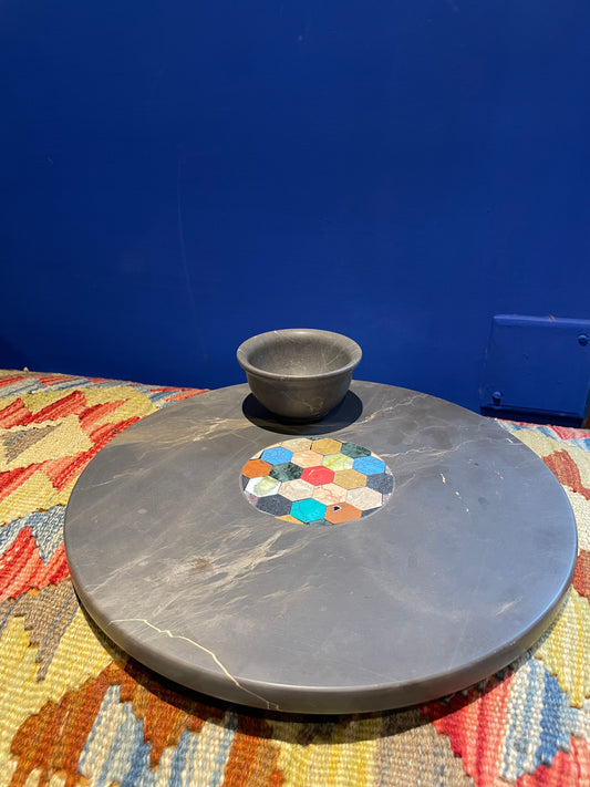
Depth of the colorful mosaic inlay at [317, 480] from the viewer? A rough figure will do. Somewhere near 40 cm.
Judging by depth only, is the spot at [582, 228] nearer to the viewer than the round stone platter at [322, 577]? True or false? false
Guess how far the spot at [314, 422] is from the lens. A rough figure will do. Its depth is about 47 cm.
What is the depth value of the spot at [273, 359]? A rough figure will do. Depth: 52 cm.
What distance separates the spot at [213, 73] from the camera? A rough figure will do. About 57 cm from the camera.
